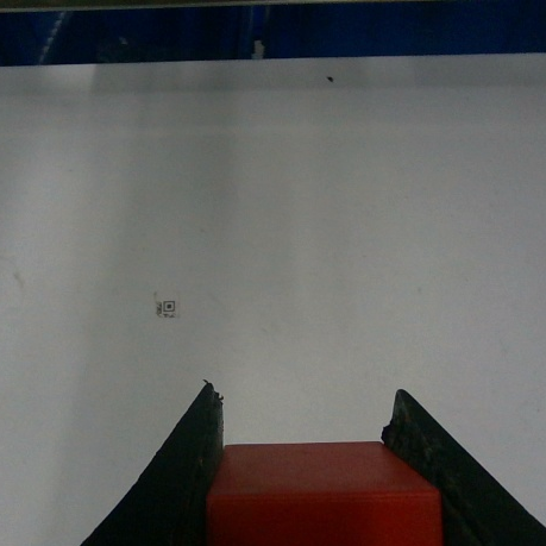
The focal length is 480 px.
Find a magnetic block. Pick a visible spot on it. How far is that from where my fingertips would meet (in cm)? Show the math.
Where the fingertips would meet: pixel (307, 407), depth ≈ 10.1 cm
Magnetic block: pixel (343, 506), depth ≈ 6.6 cm
Ahead = object depth - fingertip depth = 6.6 - 10.1 = -3.5 cm
Right of the fingertips ≈ 0.2 cm
Down from the fingertips ≈ 0.6 cm
Total distance = √(ahead² + right² + down²) = √((-3.5)² + 0.2² + 0.6²) = 3.6 cm
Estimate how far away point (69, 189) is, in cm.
35.6
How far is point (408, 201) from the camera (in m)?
0.341
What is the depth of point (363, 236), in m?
0.332
